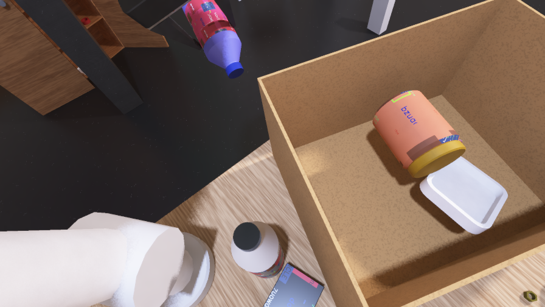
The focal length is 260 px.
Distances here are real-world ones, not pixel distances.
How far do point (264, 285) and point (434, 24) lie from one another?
1.577ft

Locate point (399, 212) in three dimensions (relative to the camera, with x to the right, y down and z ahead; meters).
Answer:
(0.226, 0.104, 0.463)

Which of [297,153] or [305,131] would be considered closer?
[305,131]

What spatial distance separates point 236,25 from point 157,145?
1.06 m

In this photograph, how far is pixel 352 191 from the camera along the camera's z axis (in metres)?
0.49

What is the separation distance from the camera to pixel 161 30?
37.7 centimetres

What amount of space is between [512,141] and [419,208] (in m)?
0.20

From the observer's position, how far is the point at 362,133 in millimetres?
550

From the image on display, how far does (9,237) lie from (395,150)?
1.408ft

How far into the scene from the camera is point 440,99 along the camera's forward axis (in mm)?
571

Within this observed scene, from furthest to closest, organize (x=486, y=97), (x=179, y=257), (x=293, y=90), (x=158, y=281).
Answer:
(x=486, y=97) > (x=293, y=90) > (x=179, y=257) > (x=158, y=281)

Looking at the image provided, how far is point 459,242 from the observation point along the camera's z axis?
0.43 meters

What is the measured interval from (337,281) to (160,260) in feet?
0.67

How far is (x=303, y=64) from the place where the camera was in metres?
0.36

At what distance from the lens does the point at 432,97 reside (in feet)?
1.88

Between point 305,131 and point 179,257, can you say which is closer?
point 179,257

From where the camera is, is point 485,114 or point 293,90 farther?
point 485,114

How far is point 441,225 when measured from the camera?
1.463 feet

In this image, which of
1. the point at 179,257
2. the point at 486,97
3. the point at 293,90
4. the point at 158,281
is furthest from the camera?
the point at 486,97

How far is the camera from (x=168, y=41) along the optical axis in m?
1.88

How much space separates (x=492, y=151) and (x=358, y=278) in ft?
1.18

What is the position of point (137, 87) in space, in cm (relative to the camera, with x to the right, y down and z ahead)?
(-86.7, -42.5, 168.4)

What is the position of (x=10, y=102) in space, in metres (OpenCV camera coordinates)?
(-1.735, -0.336, 1.734)
